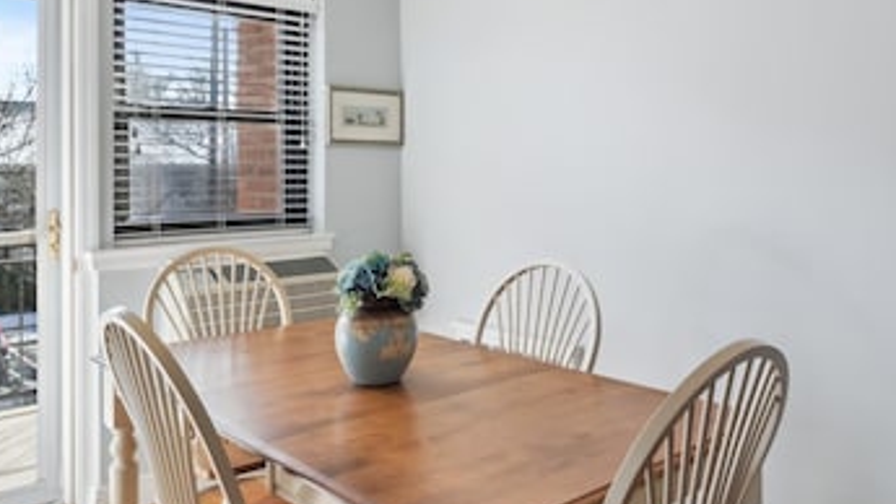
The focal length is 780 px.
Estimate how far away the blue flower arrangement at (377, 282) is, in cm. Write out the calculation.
Endpoints: (336, 281), (428, 283)
Actual size ~ 22.5 cm
Apparent size = sqrt((428 - 336)**2 + (283 - 281)**2) = 92 px
Depth = focal length * actual size / apparent size = 780 * 22.5 / 92 = 190.8 cm
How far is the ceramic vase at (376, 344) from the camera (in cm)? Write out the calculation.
Endpoints: (335, 345), (417, 345)
Actual size ~ 19.8 cm
Apparent size = 417 - 335 = 82 px
Depth = focal length * actual size / apparent size = 780 * 19.8 / 82 = 188.3 cm
